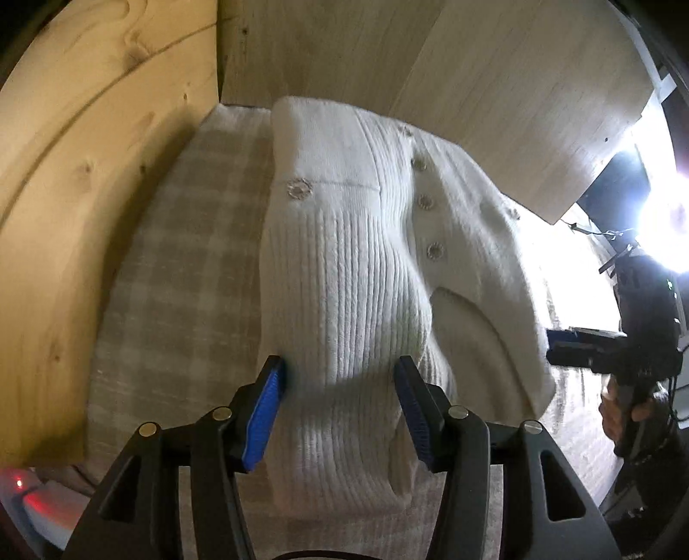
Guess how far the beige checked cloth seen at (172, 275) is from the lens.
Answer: 14.1cm
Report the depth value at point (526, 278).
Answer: 14.9cm
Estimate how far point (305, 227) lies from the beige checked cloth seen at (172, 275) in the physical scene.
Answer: 9.6cm
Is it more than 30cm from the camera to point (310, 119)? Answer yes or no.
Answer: no
